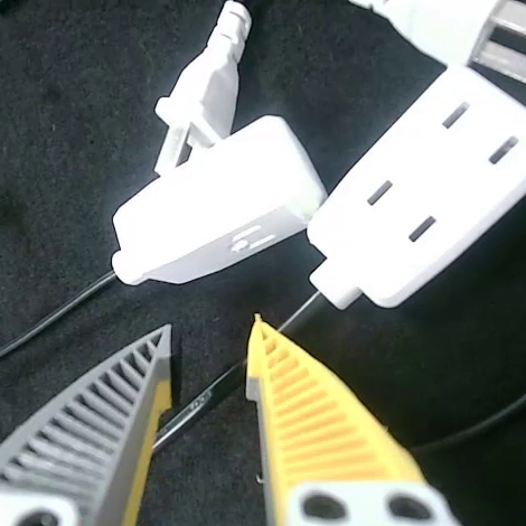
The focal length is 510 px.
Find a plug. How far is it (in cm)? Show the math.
Pixel: (197, 101)
Edge pixels: (180, 75), (234, 112)
Size in the image = sqrt((234 - 180)^2 + (112 - 75)^2) = 65 px
True size: about 1.8 cm
Distance from the camera = focal length * true size / size in the image = 510 * 1.8 / 65 = 14.1 cm
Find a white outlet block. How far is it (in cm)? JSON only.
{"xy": [219, 202], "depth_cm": 11.9}
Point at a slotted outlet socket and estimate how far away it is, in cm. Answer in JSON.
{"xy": [438, 202], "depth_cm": 11.0}
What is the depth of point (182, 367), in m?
0.146
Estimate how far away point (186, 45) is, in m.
0.154
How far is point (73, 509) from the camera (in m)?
0.071
